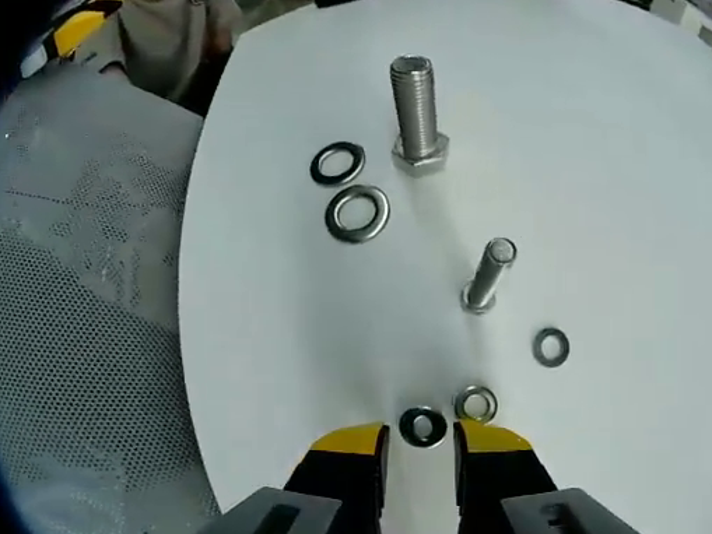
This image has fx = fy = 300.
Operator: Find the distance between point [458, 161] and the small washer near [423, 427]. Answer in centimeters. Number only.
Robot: 14.3
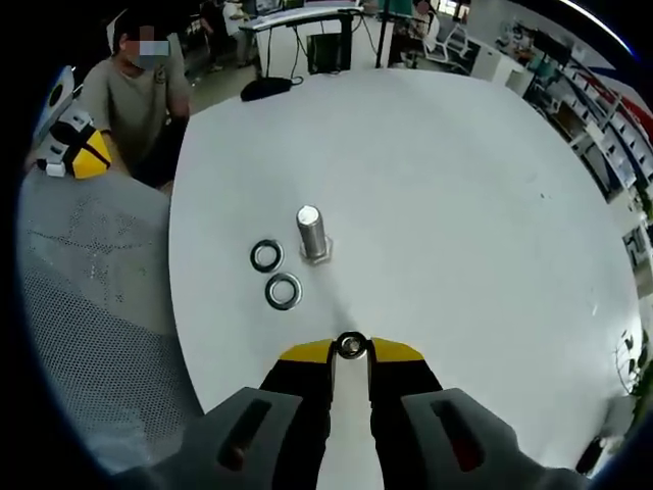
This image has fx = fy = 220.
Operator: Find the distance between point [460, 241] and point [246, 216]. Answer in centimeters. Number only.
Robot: 24.7
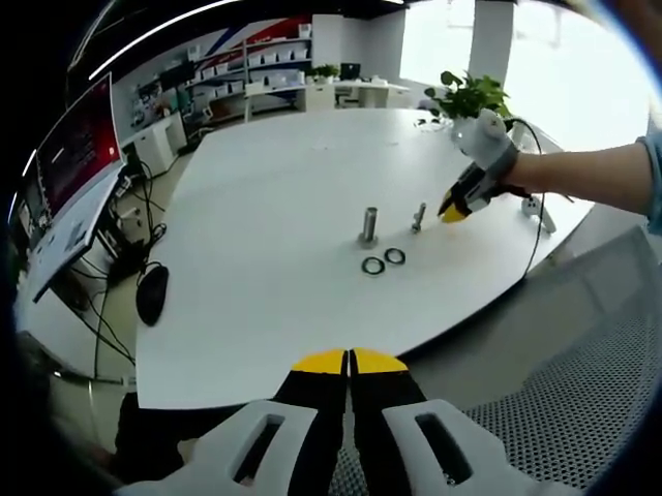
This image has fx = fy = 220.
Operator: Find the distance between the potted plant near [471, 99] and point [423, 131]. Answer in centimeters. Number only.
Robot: 28.0
